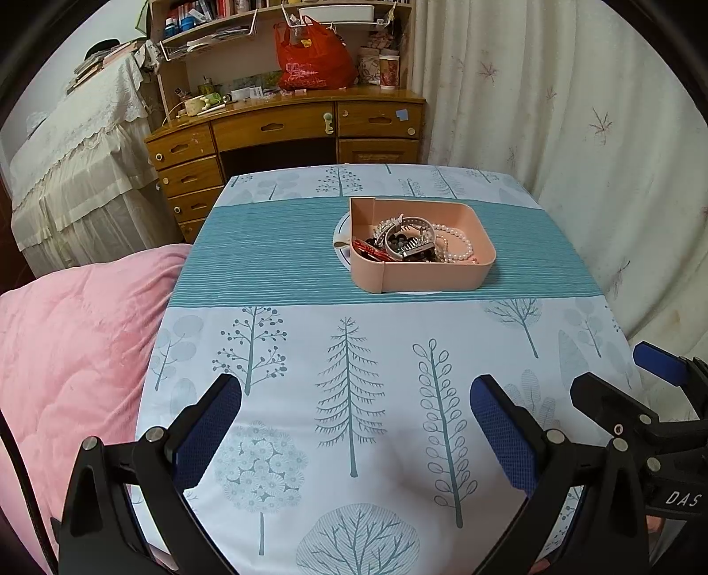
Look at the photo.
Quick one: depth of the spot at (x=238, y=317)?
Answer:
29.4 cm
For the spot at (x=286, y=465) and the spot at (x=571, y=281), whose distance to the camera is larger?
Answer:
the spot at (x=571, y=281)
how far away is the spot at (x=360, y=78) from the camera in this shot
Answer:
101.2 cm
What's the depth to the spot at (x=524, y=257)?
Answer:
35.3 cm
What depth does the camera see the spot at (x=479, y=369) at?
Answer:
25.0 cm
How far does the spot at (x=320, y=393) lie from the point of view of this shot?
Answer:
24.1 cm
